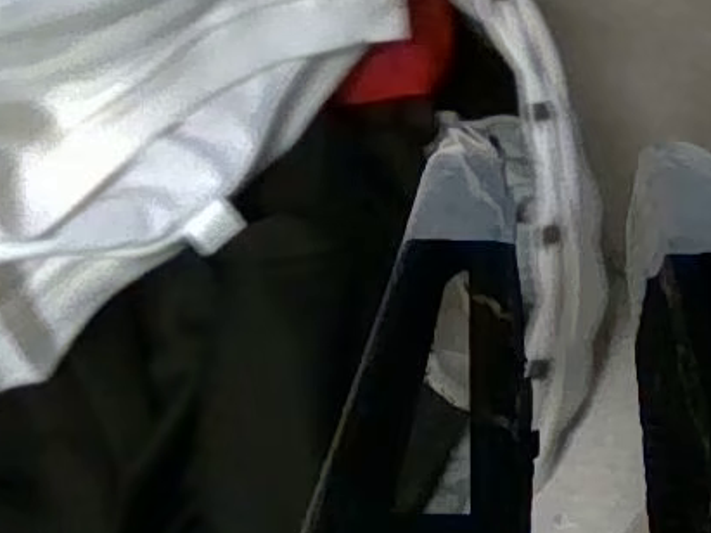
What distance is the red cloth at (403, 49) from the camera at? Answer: About 42.4 cm from the camera.
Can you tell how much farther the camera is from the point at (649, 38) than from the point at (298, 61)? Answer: Looks like 29.4 cm.
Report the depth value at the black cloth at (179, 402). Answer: Roughly 38.9 cm from the viewpoint.
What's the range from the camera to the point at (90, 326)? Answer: Its depth is about 39.7 cm.
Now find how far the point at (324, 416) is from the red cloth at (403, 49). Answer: 14.5 cm or so.
